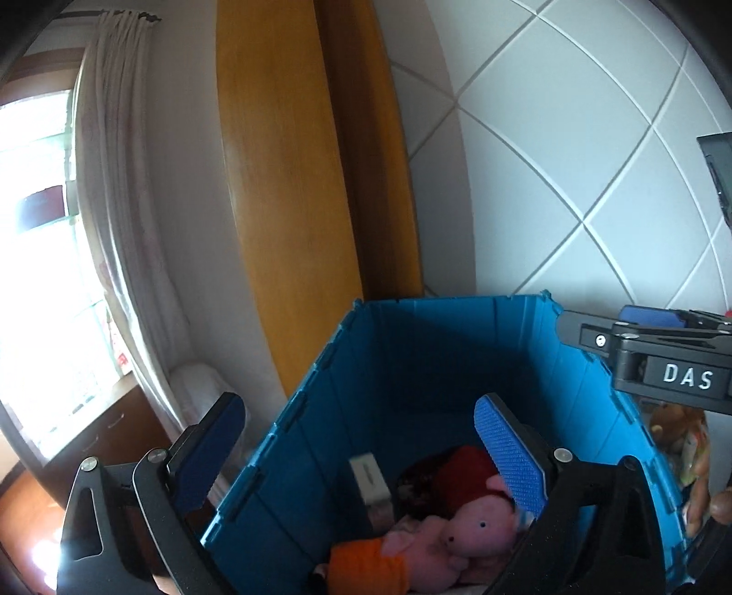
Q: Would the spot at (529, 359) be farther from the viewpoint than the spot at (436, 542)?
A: yep
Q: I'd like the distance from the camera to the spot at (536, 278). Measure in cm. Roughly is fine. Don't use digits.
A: sixty-one centimetres
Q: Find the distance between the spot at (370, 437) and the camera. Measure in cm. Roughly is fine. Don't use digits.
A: fifty-one centimetres
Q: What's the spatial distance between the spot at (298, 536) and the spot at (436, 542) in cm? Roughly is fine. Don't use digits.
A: seventeen centimetres
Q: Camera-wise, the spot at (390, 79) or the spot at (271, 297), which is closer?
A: the spot at (390, 79)
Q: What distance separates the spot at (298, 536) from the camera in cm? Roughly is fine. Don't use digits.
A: twenty-four centimetres
